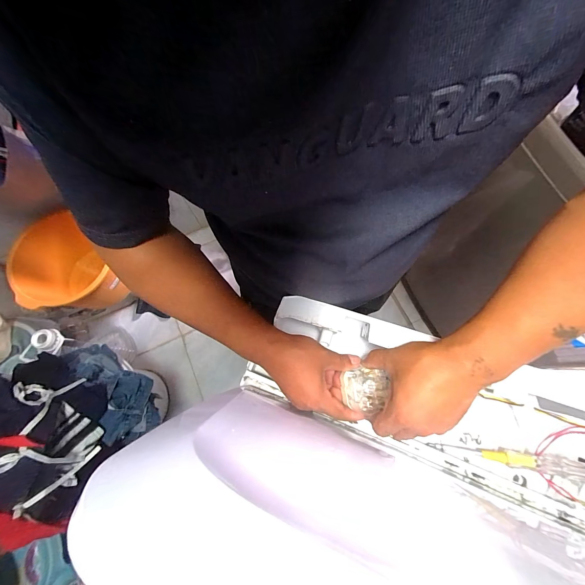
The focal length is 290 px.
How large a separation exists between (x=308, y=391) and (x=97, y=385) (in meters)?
0.626

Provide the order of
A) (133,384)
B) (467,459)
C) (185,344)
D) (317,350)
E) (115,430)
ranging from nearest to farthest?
(317,350)
(467,459)
(115,430)
(133,384)
(185,344)

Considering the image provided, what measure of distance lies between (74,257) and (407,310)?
134.2cm

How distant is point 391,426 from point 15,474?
0.687 meters

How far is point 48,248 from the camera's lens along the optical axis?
94.5 centimetres

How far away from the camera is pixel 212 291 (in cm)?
33.5

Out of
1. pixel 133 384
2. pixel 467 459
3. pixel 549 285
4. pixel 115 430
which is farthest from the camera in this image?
pixel 133 384

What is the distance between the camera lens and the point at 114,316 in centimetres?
119.1

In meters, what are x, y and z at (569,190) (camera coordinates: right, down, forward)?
(0.497, -0.182, 0.516)

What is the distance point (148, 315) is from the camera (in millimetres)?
1264

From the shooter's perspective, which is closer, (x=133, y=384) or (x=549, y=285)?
(x=549, y=285)

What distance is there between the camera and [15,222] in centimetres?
85.7

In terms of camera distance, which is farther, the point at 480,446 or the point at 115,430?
the point at 115,430

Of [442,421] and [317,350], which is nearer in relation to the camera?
[442,421]

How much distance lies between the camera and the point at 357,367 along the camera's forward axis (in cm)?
38.5

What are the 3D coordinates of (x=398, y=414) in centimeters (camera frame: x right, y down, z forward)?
(10.8, 12.4, 29.3)

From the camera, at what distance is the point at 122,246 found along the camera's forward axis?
0.302 m

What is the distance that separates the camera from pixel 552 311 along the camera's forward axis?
22.8 cm

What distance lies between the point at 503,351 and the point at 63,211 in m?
1.278

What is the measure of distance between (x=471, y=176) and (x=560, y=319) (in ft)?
0.437

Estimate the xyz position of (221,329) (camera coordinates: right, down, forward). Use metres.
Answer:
(-0.085, 0.044, 0.342)

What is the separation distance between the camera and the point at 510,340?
0.244 m

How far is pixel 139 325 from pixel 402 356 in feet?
3.945
